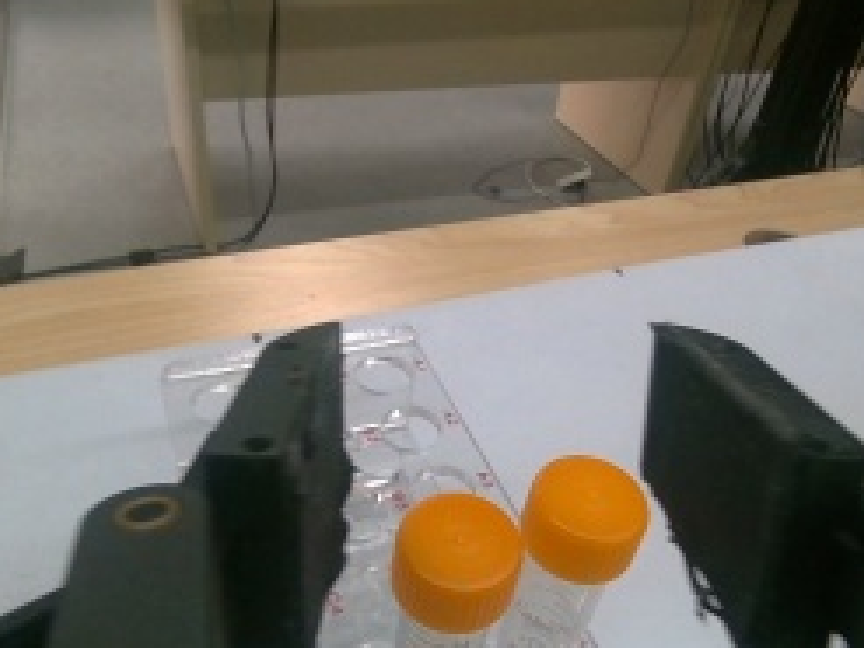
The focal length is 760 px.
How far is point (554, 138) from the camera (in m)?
2.246
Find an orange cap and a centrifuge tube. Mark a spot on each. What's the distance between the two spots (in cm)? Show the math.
Orange cap: pixel (459, 541), depth: about 12.1 cm
Centrifuge tube: pixel (585, 502), depth: about 13.1 cm
Difference in the image plane: about 2.3 cm
Depth difference = 13.1 - 12.1 = 1.0 cm
Distance = sqrt(difference in the image plane^2 + depth difference^2) = sqrt(2.3^2 + 1.0^2) = 2.5 cm
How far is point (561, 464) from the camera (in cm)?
13.6
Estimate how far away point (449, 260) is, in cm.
45.0
